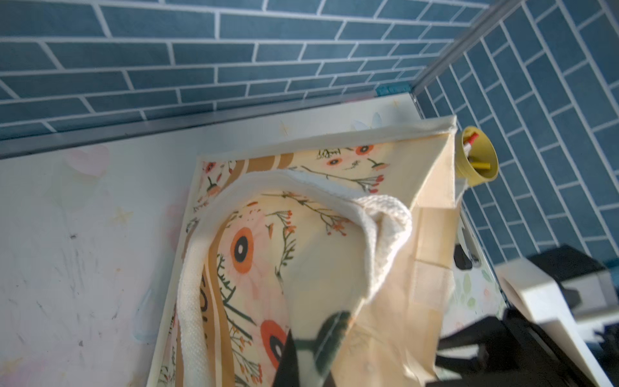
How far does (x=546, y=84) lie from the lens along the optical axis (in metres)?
0.48

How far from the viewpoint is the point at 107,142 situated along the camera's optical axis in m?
0.35

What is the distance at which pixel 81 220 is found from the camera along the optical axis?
1.033 feet

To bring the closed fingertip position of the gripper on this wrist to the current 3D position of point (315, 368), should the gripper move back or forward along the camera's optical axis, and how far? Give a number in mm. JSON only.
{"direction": "back", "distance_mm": 28}

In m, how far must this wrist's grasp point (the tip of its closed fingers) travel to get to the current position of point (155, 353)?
0.32

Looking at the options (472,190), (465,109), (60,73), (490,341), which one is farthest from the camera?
(472,190)

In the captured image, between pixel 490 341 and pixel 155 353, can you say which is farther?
pixel 155 353

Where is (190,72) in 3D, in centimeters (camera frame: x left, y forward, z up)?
(17.4, 33.5, 19.6)

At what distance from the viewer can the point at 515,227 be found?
59.8 centimetres

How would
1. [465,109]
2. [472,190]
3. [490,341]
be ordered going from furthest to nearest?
1. [472,190]
2. [465,109]
3. [490,341]

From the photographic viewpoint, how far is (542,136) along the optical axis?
1.666 feet

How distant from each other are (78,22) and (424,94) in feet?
2.62

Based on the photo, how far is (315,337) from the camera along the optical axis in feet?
0.26

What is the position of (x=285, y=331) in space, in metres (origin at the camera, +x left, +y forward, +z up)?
(0.008, 0.108, -0.058)

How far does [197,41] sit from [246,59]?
7.8 centimetres

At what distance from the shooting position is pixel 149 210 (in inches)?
13.75

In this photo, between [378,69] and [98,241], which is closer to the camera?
[98,241]

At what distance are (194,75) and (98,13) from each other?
12.4 cm

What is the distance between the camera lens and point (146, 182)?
0.36m

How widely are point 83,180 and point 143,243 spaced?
125 mm

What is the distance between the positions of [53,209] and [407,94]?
2.793 feet

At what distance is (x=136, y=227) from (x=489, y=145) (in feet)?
2.42

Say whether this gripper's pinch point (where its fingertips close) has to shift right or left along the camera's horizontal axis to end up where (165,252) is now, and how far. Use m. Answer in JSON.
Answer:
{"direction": "left", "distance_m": 0.217}

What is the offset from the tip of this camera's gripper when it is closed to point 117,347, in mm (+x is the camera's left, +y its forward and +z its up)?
(256, 202, -130)

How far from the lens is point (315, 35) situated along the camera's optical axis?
1.180ft

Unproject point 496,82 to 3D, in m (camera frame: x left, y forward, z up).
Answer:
(-0.491, 0.547, 0.298)

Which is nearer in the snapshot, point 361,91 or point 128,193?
point 128,193
